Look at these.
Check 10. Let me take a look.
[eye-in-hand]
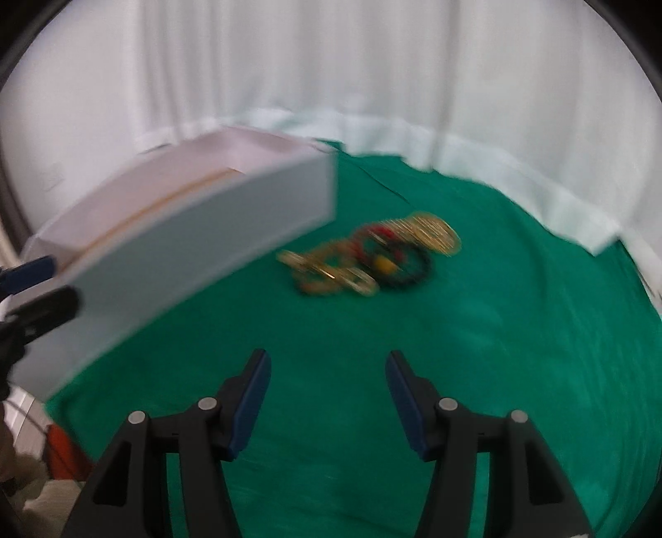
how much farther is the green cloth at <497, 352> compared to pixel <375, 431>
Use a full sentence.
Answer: The camera's distance to the green cloth at <497, 352> is greater than its distance to pixel <375, 431> by 3.2 cm.
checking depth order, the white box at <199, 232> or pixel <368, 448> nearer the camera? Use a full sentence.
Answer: Between the white box at <199, 232> and pixel <368, 448>, the one more in the foreground is pixel <368, 448>.
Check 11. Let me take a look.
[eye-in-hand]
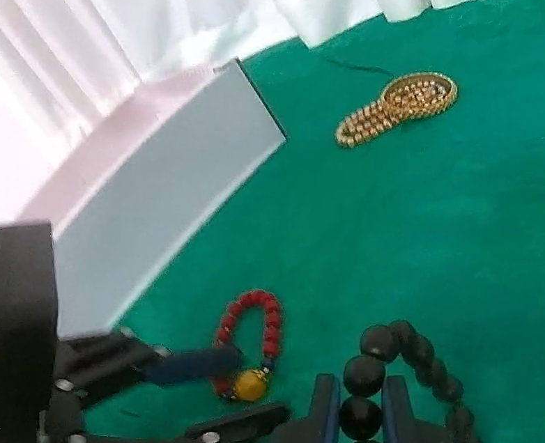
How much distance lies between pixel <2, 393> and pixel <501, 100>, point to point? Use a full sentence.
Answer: In the real scene, pixel <2, 393> and pixel <501, 100> are separated by 33.9 cm, point to point.
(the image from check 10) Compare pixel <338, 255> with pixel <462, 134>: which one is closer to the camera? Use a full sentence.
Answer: Pixel <338, 255> and pixel <462, 134> differ in depth, and the closer of them is pixel <338, 255>.
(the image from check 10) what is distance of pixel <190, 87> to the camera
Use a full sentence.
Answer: From the look of it, pixel <190, 87> is 56.6 cm from the camera.
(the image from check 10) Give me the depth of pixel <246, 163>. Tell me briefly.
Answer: Measured from the camera, pixel <246, 163> is 39.3 cm away.
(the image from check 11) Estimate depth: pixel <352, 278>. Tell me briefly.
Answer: Along the camera's viewing axis, pixel <352, 278> is 24.3 cm out.
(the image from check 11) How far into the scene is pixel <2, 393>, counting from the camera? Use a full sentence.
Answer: Relative to the camera, pixel <2, 393> sits at a depth of 10.7 cm.
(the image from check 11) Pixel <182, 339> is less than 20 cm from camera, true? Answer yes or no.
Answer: no
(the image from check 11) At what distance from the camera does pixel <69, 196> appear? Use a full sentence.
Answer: Relative to the camera, pixel <69, 196> sits at a depth of 57.4 cm.
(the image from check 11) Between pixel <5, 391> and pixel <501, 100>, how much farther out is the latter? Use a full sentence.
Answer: Subtracting the depth of pixel <5, 391> from that of pixel <501, 100> gives 17.6 cm.
